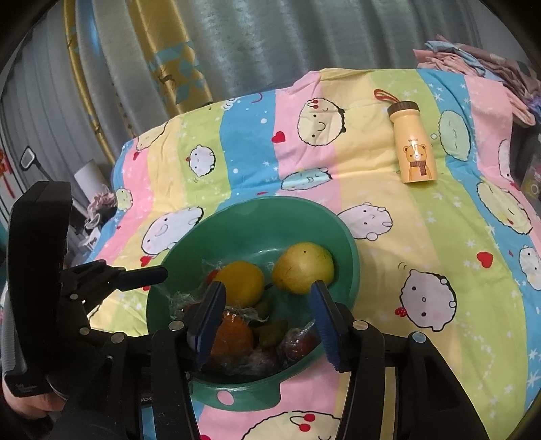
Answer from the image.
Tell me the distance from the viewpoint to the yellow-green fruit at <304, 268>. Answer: The depth is 7.6 inches.
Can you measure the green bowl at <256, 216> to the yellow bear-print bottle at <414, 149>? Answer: Estimated: 10.7 inches.
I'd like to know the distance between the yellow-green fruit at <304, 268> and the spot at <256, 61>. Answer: approx 32.7 inches
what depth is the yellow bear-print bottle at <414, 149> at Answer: Estimated at 10.0 inches.
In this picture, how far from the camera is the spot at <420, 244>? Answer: Estimated at 8.2 inches.
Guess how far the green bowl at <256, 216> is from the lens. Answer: It's about 10.1 inches away.
